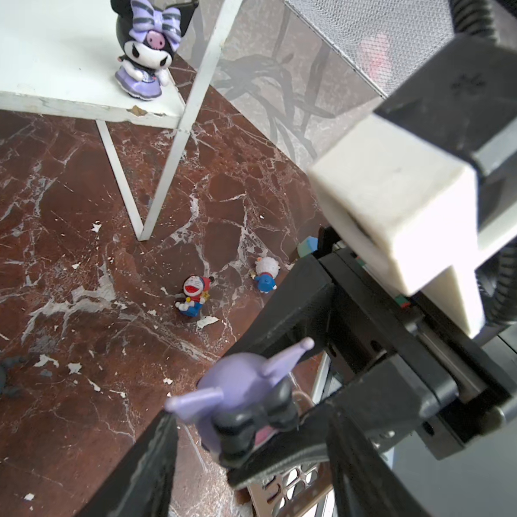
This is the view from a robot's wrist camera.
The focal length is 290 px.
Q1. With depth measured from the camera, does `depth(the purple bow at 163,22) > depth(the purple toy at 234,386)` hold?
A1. yes

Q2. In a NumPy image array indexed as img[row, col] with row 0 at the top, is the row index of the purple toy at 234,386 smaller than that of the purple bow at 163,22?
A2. no

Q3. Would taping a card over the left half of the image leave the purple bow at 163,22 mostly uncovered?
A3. no

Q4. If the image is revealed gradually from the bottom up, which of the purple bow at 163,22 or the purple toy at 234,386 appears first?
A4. the purple toy

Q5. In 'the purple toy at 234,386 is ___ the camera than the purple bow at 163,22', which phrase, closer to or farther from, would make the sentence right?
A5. closer to

